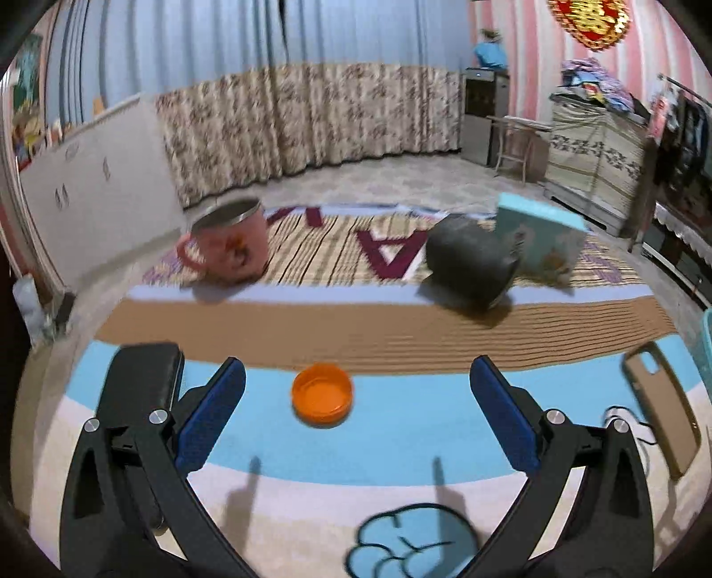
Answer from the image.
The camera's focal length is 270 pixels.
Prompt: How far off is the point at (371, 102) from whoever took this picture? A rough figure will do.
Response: Approx. 2.06 m.

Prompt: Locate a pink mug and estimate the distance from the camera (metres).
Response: (229, 245), 0.23 m

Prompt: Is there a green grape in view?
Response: No.

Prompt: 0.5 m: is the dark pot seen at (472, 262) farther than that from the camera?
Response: No.

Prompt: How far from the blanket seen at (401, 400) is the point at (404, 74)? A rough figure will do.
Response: Approx. 2.73 m.

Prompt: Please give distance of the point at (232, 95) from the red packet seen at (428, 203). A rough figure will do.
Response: Not found.

